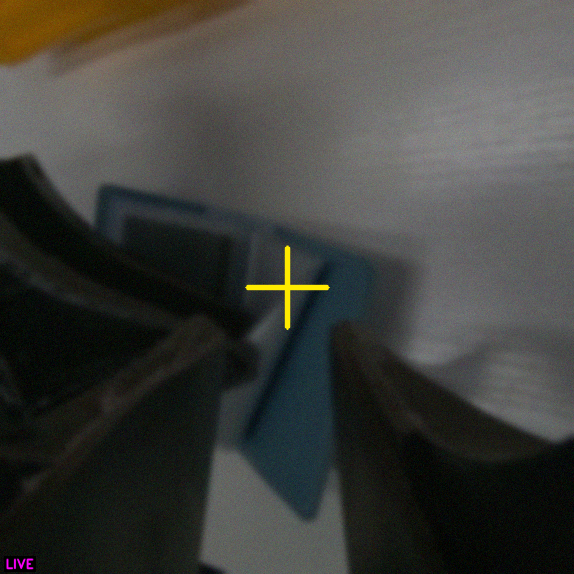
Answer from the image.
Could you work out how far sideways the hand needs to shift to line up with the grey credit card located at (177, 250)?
Looks like 47 millimetres left.
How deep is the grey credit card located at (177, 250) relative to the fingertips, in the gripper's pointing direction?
Close to 92 millimetres.
